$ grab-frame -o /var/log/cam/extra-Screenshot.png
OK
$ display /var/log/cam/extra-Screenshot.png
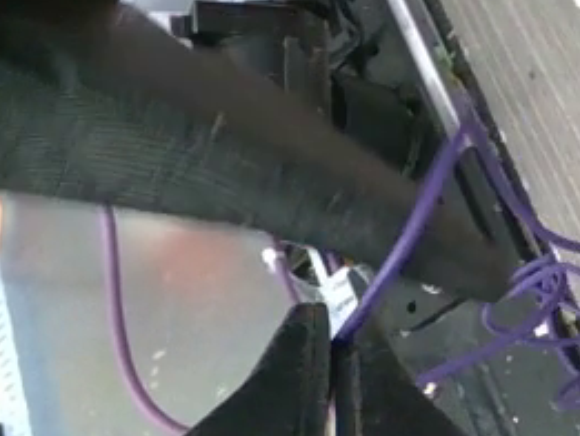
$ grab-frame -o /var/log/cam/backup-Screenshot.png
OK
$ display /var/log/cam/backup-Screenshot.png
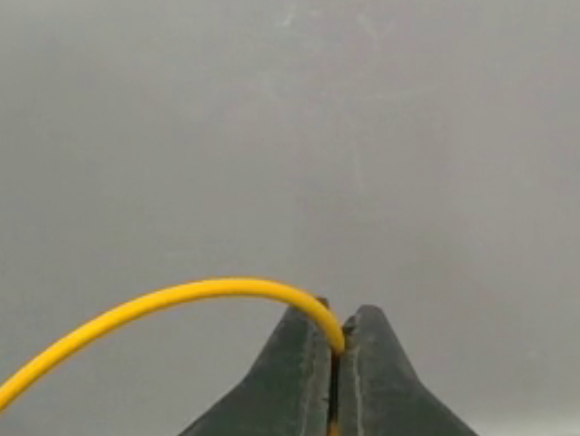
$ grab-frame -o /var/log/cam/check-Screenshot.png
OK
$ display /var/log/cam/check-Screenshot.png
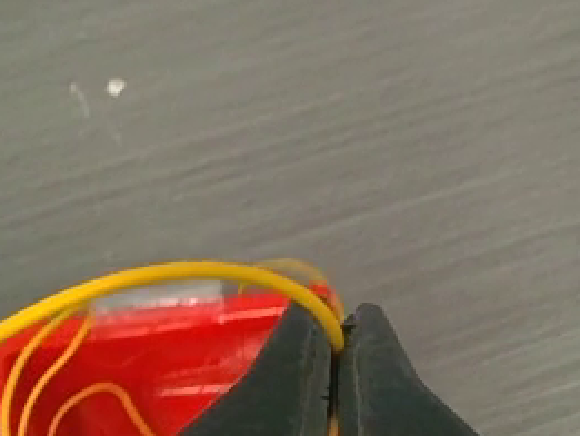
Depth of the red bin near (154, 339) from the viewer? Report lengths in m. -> The camera's distance to the red bin near (154, 339) comes out to 0.334 meters.
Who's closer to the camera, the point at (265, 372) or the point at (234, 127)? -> Between the point at (265, 372) and the point at (234, 127), the one that comes first in depth is the point at (265, 372).
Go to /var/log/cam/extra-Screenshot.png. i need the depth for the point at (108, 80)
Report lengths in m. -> The distance from the camera to the point at (108, 80) is 0.106 meters.
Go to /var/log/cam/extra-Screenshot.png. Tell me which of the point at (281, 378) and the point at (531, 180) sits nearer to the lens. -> Weighing the point at (281, 378) against the point at (531, 180) for camera distance, the nearer is the point at (281, 378).
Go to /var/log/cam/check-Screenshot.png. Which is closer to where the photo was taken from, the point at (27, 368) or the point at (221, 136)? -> Looking at the point at (27, 368) and the point at (221, 136), the camera sits closer to the point at (27, 368).
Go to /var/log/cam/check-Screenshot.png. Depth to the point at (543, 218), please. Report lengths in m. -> The distance between the lens and the point at (543, 218) is 0.407 meters.
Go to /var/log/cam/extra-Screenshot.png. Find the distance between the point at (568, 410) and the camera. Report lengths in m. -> Seen from the camera, the point at (568, 410) lies at a depth of 0.435 meters.
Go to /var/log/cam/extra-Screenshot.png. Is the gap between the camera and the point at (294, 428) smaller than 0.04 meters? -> no
